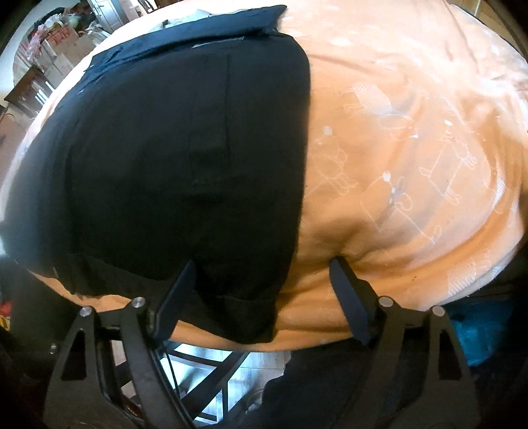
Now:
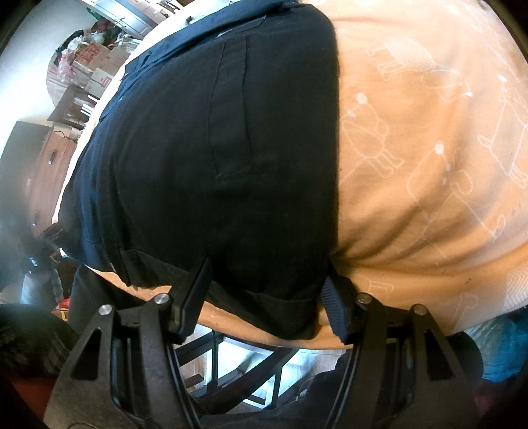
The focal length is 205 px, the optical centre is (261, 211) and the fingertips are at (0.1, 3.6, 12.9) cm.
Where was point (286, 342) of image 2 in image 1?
[244, 346]
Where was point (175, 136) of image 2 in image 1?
[149, 138]
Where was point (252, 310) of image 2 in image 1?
[211, 315]
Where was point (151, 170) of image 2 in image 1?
[117, 169]
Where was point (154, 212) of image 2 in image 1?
[113, 212]
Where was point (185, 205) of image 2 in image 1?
[152, 208]
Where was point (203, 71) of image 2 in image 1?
[182, 79]
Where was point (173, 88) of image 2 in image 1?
[148, 89]
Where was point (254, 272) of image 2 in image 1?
[221, 275]
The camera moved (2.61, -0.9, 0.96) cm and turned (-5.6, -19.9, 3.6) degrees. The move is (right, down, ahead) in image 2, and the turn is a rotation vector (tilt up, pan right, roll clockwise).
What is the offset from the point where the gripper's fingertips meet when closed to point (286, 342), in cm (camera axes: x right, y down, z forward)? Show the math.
In image 1: (244, 346)
Lens distortion: too large to triangulate
Depth by eye ~ 14.5 cm
Right of the camera ~ 2.1 cm
Down from the camera ~ 10.9 cm
Offset = (right, down, depth) - fingertips = (2.1, 10.9, 14.5) - (0.1, 3.6, 12.9) = (2.0, 7.3, 1.6) cm
Would closing now pinch that exact spot? no
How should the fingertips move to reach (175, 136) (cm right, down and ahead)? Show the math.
In image 1: (149, 138)
Lens distortion: too large to triangulate
Depth by eye ~ 14.3 cm
Right of the camera ~ -6.8 cm
Down from the camera ~ -5.9 cm
Offset = (right, down, depth) - fingertips = (-6.8, -5.9, 14.3) - (0.1, 3.6, 12.9) = (-6.9, -9.5, 1.4) cm
Would closing now pinch that exact spot? no
